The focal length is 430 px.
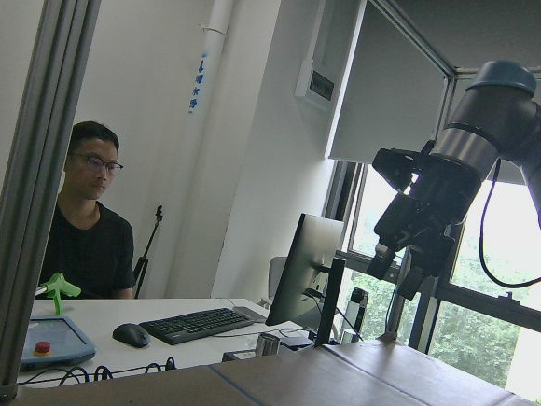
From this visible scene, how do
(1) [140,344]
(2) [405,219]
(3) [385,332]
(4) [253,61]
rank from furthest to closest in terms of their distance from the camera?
1. (4) [253,61]
2. (3) [385,332]
3. (1) [140,344]
4. (2) [405,219]

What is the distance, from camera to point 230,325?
1455mm

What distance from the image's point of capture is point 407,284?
639 millimetres

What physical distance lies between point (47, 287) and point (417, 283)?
0.981 metres

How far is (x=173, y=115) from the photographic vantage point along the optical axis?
2.930 m

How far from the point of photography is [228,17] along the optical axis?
2.776 m

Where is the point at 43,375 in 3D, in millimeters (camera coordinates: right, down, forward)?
(-460, 350, 875)

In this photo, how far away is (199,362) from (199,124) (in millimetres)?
1869

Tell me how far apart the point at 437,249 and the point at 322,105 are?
2493 millimetres

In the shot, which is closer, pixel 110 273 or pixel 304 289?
pixel 304 289

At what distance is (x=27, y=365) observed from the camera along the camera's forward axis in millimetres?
877

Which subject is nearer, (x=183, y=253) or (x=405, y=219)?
(x=405, y=219)

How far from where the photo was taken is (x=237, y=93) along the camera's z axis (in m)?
2.665

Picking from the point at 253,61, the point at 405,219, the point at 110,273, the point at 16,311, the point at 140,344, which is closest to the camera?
the point at 405,219

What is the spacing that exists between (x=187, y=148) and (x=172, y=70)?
0.561 meters

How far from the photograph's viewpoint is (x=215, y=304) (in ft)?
5.635

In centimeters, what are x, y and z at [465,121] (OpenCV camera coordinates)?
(25.2, -10.5, 55.9)

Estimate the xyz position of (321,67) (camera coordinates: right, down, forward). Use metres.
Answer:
(0.335, -0.892, 2.874)

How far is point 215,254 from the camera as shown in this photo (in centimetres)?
259.6

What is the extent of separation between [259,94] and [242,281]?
115.6cm

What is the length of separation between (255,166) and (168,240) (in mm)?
732

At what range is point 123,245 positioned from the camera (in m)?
1.622

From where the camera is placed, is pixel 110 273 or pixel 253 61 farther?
pixel 253 61
